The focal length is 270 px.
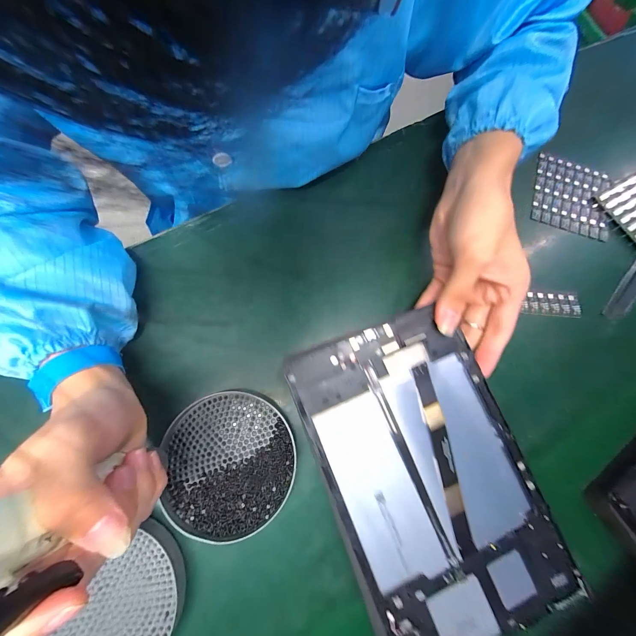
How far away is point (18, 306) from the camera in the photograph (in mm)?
189

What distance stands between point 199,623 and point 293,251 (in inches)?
13.47

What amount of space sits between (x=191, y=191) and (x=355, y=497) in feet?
1.097

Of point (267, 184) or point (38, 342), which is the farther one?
point (267, 184)

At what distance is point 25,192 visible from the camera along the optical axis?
23.9cm

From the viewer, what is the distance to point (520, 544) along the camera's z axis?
0.675ft

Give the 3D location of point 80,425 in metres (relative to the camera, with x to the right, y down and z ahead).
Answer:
(-0.132, 0.059, 0.148)

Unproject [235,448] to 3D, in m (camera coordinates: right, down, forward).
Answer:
(-0.074, 0.117, 0.240)

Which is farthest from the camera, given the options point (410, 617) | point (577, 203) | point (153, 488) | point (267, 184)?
point (577, 203)

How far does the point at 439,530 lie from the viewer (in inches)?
8.03

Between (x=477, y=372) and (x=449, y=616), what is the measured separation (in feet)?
0.585

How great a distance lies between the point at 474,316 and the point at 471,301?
0.014m

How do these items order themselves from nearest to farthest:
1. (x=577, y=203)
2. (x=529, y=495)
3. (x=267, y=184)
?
(x=529, y=495) → (x=267, y=184) → (x=577, y=203)

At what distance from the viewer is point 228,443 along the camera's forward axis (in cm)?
24.1

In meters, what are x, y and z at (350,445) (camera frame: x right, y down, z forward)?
(0.025, 0.100, 0.211)

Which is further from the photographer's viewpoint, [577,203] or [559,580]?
[577,203]

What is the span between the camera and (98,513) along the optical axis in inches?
4.99

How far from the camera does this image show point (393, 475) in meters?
0.206

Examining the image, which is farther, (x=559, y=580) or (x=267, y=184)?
(x=267, y=184)

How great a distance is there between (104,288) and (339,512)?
0.266 metres

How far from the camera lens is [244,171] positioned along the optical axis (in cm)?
28.3

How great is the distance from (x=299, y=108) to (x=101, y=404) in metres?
0.289

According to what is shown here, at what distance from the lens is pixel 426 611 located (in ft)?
0.635
